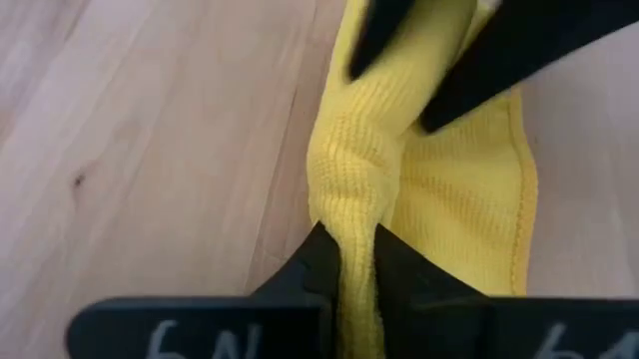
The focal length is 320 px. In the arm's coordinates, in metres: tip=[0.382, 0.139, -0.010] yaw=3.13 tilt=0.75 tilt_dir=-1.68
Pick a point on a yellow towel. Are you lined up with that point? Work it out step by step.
Yellow towel: at (351, 204)
Spot straight below the gripper: (351, 233)
Offset right in the image ~ -0.005 m
Offset up in the image ~ 0.002 m
Image right, in the arm's axes = (cos(yaw), sin(yaw)) = (cos(3.13), sin(3.13)) = (-1.000, 0.012)
Image up, in the arm's axes = (-sin(yaw), cos(yaw)) = (-0.012, -1.000)
Move = offset right * image right + offset up * image up = -0.005 * (-1.000, 0.012) + 0.002 * (-0.012, -1.000) = (0.005, -0.002) m
Goal = tip + move = (0.382, 0.139) + (0.005, -0.002) = (0.387, 0.137) m
Length of the move = sqrt(0.005**2 + (-0.002)**2) = 0.005 m
Lined up (within 0.02 m)? 0.005 < 0.02, so yes
